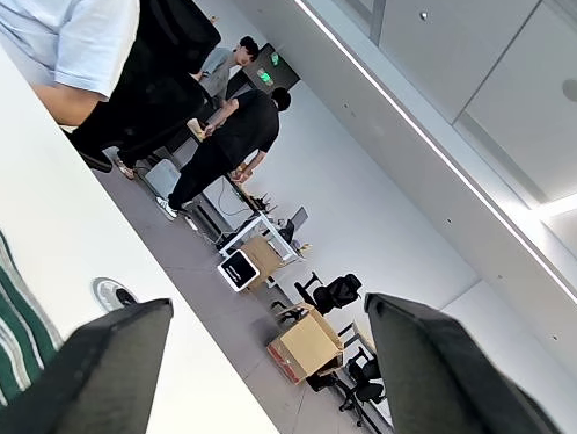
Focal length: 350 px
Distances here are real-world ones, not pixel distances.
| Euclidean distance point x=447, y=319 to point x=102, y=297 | 30.9 centimeters |
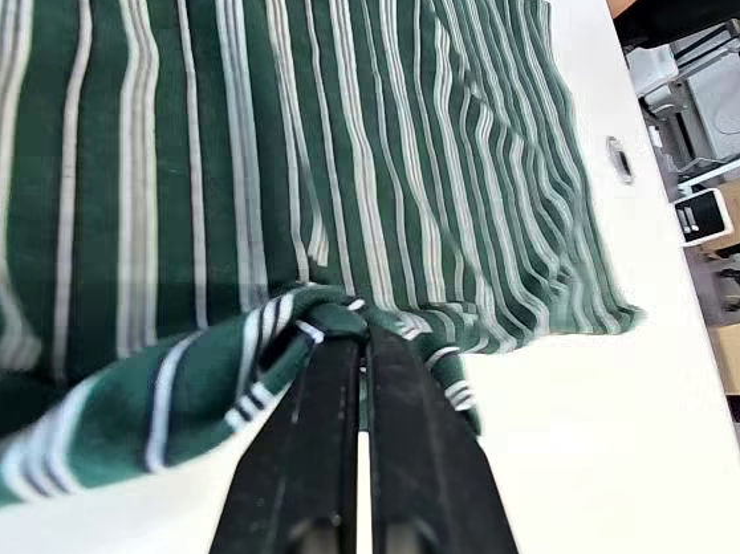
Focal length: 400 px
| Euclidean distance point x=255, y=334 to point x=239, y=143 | 8.6 centimeters |
